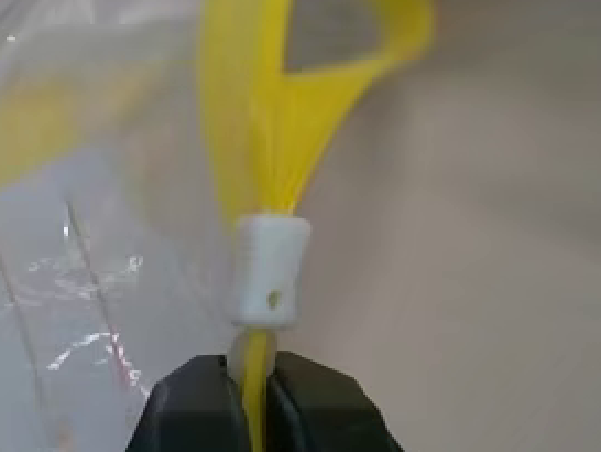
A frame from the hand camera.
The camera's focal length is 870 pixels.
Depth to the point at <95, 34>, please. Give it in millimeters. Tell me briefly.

Looks like 231 millimeters.

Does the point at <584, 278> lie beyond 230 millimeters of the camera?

no

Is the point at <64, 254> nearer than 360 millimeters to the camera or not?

yes

